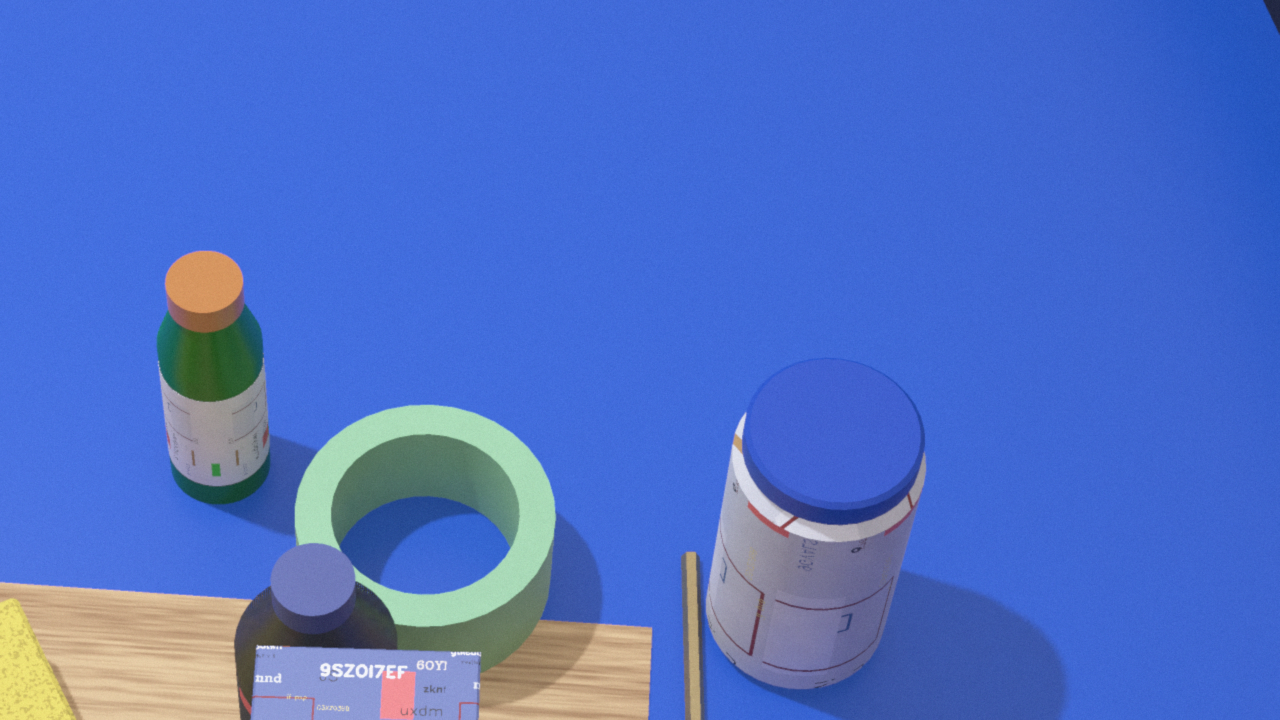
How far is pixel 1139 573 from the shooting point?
4.089 ft

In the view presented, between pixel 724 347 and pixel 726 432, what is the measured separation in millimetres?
45

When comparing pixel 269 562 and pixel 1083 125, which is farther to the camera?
pixel 1083 125

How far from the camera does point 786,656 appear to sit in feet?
3.86

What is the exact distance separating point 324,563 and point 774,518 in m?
0.17

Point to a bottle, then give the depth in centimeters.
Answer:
(213, 381), 116.0 centimeters

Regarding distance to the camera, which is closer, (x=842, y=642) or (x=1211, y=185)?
(x=842, y=642)

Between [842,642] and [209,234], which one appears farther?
[209,234]

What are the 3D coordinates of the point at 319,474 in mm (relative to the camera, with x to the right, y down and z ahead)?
(-130, 46, 1189)

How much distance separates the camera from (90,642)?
1.19 m

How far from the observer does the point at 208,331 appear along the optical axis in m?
1.14

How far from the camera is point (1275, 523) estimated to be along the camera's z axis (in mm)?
1266

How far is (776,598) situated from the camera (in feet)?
3.75

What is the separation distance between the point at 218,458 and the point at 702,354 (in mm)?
224

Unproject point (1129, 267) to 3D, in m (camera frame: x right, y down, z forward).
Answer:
(0.223, -0.042, 1.340)

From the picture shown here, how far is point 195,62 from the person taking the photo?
4.498ft

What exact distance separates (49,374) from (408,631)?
8.73 inches

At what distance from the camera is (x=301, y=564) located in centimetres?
104.5
